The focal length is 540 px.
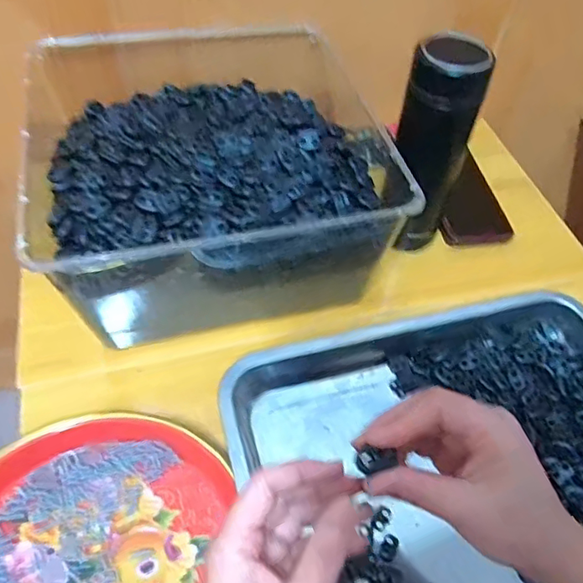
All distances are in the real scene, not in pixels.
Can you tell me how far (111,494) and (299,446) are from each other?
148 mm

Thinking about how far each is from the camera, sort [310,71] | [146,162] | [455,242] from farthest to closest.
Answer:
[310,71] → [455,242] → [146,162]

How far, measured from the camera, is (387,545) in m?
0.410

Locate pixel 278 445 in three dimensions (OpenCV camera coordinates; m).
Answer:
(-0.010, 0.128, 0.448)

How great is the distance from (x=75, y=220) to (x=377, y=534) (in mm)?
346

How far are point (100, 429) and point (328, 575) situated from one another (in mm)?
270

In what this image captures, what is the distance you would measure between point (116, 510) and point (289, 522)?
18.2 centimetres

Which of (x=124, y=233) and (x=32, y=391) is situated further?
(x=32, y=391)

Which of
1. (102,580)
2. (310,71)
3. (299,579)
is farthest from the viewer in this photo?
(310,71)

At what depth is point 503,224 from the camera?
2.078 feet

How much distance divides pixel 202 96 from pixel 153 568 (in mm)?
466

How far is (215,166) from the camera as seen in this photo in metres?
0.455

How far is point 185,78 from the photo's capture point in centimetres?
66.3

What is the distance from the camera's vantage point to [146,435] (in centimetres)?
45.6

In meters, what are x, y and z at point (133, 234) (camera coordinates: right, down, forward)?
(-0.121, -0.044, 0.424)

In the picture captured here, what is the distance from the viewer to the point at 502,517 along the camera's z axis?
0.273 m

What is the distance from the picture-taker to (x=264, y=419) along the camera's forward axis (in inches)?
18.20

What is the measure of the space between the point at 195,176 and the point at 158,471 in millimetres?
239

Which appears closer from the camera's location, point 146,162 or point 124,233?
point 124,233

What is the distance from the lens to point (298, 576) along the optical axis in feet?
0.799

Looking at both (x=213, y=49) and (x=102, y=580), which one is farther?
(x=213, y=49)

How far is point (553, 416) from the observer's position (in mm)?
470

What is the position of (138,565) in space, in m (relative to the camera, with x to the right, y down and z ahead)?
(-0.108, 0.195, 0.392)
